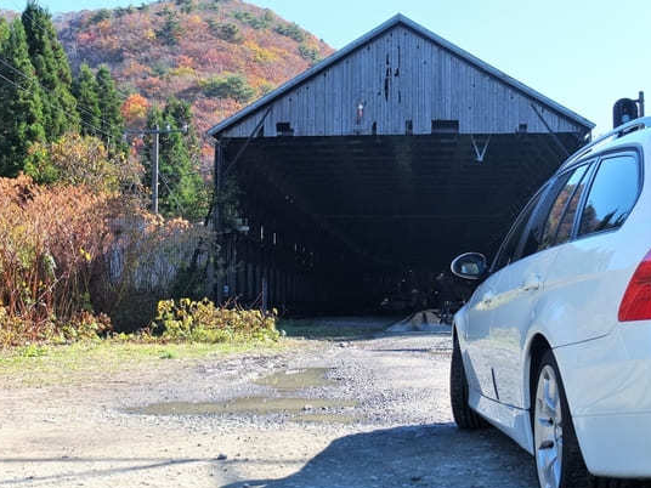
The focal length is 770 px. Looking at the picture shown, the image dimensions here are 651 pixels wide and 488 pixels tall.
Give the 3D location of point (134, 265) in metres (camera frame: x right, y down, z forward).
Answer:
(-4.24, 0.47, 17.06)

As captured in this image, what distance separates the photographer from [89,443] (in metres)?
5.76

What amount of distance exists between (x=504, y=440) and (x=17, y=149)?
40.6 meters

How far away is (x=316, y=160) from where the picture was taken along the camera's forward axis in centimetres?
2749

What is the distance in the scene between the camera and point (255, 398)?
8163 millimetres

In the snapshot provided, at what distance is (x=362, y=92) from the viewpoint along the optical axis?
23.0 metres

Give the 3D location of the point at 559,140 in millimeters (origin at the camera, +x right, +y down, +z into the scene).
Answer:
(6966, -3094, 22710)

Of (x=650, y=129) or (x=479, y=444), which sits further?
(x=479, y=444)

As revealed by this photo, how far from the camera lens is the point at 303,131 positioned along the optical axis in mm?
23250

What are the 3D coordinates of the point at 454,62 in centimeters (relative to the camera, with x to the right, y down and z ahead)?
(384, -539, 2267)

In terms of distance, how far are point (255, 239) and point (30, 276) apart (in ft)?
47.2

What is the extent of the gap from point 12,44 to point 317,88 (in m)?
26.8

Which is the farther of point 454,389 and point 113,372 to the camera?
point 113,372

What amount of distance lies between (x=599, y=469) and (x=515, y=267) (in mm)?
1793

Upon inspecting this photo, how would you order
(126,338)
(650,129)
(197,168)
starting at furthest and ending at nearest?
(197,168) > (126,338) > (650,129)

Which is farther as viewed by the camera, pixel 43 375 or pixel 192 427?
pixel 43 375

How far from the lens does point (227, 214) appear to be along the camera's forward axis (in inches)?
951

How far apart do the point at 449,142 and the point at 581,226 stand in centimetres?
2177

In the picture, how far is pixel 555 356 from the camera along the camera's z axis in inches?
138

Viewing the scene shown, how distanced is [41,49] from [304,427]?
46274mm

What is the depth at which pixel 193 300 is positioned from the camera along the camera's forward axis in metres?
19.0

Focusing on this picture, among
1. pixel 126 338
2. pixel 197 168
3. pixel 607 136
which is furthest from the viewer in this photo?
pixel 197 168

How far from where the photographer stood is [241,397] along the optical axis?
326 inches
